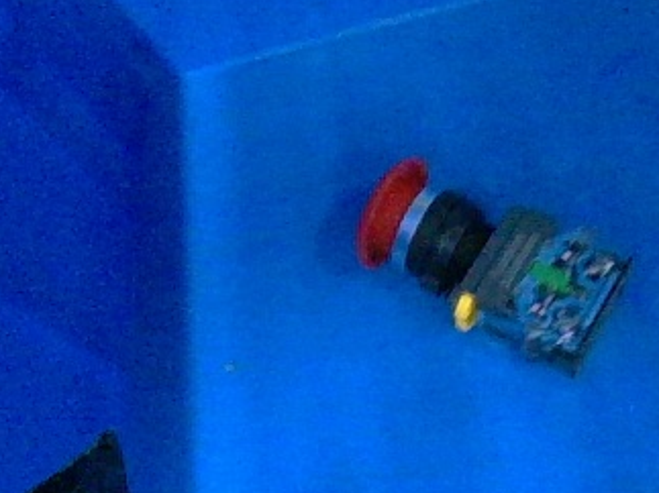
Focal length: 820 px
**How far away does the red button at <486, 263> sit from the point where this was shot? Roughly is fine. Write numbers in words.**
Twenty-five centimetres

**the depth at the spot at pixel <398, 190>? Roughly is fine. Write numbers in words.**
Twenty-seven centimetres

**Please estimate how far the red button at <486, 263> lies from the spot at pixel <525, 457>. Roughly is fine. Write numbers in words.**
Six centimetres

**Could you estimate how far the spot at pixel <186, 53> is from the camera? Roughly is fine. Write numbers in words.**
Thirty-six centimetres

**How far off is the spot at pixel <105, 147> from whoever took this picture? Roughly is fine. Write numbers in words.**
Thirty-two centimetres

**how far away is the spot at pixel <443, 345> from the camera in this shot
Roughly is fine. Write numbers in words.**
Twenty-seven centimetres

**How far from the camera would you say the spot at pixel <347, 306> is? Roughly is fine. Write numbers in words.**
Twenty-nine centimetres

